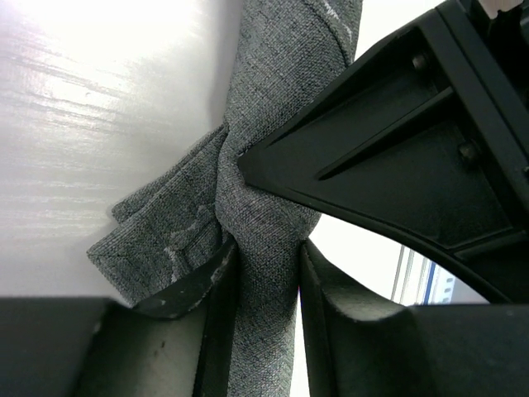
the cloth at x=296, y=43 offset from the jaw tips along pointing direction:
0.047 m.
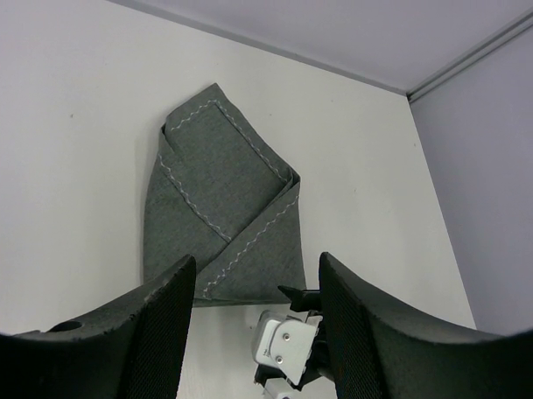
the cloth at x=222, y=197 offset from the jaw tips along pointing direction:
0.258 m.
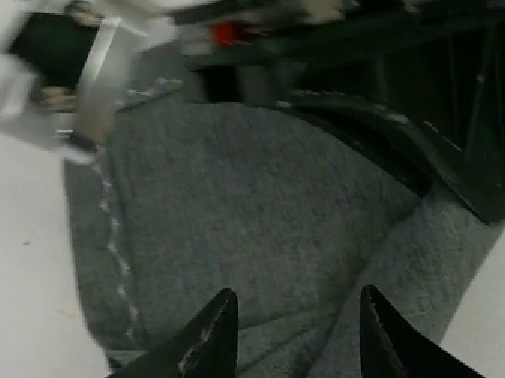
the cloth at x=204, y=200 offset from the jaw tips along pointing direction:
0.111 m.
